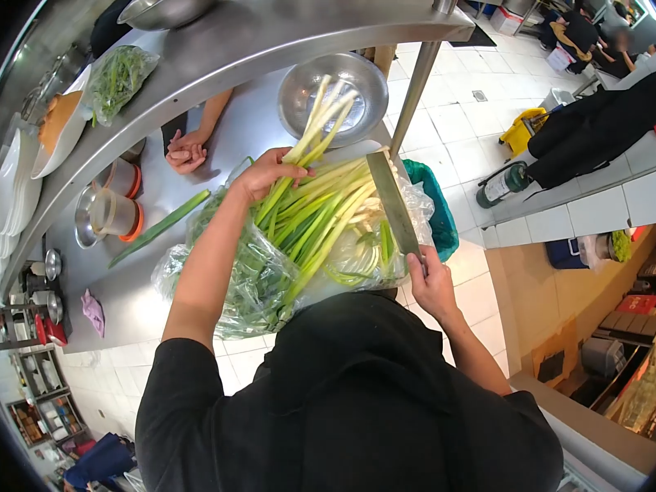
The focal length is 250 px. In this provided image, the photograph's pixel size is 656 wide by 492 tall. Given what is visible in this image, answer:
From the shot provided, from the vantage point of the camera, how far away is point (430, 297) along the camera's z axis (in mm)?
402

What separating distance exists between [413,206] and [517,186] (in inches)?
34.14

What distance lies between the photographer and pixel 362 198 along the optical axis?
0.549 m

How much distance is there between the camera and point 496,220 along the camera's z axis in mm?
1384

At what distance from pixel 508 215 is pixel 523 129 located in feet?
1.990

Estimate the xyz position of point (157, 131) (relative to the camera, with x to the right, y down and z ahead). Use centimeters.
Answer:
(-68.2, -43.8, 75.0)

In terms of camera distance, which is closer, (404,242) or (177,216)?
(404,242)

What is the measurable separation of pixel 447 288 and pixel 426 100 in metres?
1.613

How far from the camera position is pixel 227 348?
147.8 centimetres

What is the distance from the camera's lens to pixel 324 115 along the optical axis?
1.262 feet

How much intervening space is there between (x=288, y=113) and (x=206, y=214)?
1.038ft

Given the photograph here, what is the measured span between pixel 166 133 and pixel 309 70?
0.517m

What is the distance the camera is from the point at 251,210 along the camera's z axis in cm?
49.4

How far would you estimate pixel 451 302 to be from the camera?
1.330 ft

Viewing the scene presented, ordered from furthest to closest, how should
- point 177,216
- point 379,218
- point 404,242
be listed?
point 177,216
point 379,218
point 404,242

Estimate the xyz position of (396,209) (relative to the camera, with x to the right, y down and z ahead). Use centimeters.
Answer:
(11.6, -6.1, 41.3)

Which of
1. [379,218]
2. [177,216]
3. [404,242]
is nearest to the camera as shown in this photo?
[404,242]

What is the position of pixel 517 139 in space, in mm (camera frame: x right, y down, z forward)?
(1300, -731, 1260)

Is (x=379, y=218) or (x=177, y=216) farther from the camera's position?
(x=177, y=216)

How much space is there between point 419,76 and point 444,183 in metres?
1.310

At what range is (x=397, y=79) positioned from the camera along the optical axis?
1.536 meters

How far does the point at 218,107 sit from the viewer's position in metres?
0.655
